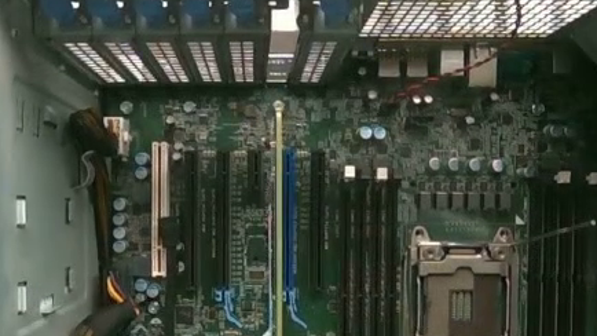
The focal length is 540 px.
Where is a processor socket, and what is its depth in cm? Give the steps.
Pixel: (465, 284)
Opposite edges: (410, 304), (516, 304)
Span in the image = 516 - 410 = 106 px
Physical span ≈ 7.1 cm
Depth = focal length * physical span / span in the image = 540 * 7.1 / 106 = 36.2 cm
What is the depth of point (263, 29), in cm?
24.9
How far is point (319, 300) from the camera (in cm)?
35.9
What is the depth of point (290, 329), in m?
0.360
